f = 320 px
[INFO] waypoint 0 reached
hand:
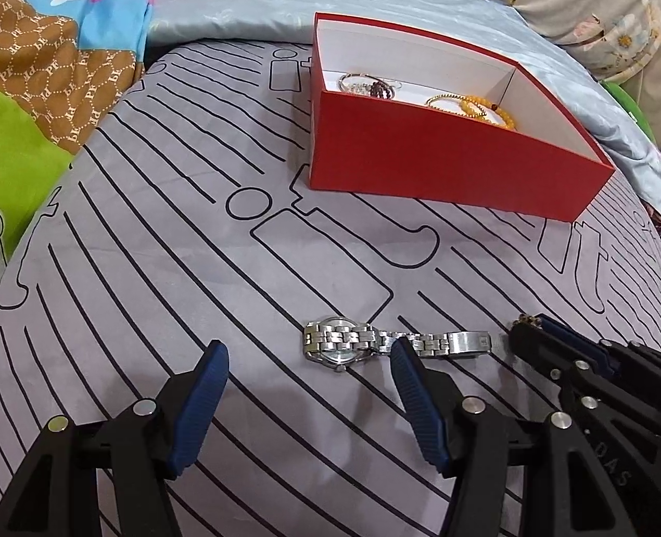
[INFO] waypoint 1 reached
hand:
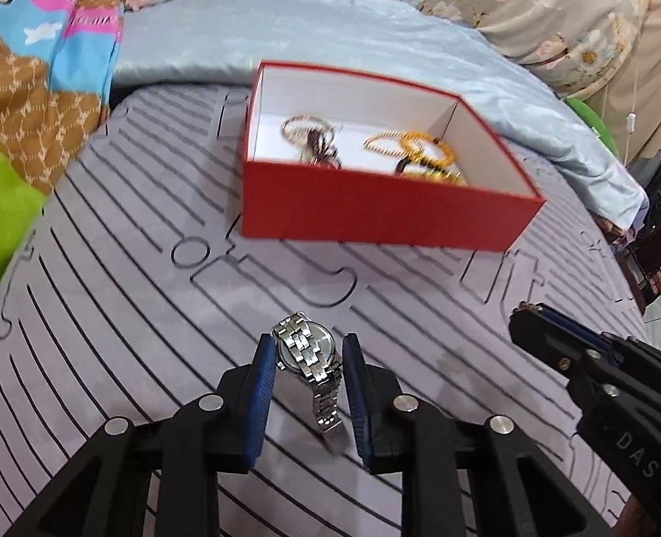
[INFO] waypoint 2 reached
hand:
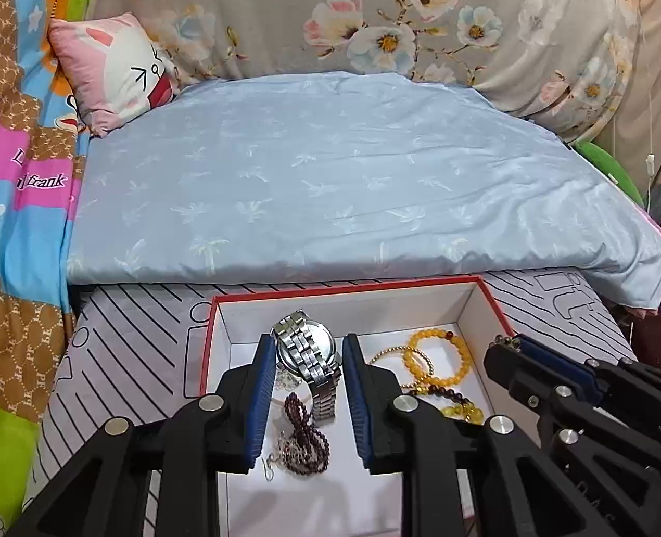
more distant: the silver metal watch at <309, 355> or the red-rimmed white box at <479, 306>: the red-rimmed white box
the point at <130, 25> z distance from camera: 557 mm
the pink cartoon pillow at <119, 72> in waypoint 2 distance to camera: 536 mm
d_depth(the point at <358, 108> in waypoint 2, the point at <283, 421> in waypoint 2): 486 mm
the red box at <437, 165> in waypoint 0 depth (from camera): 168 mm
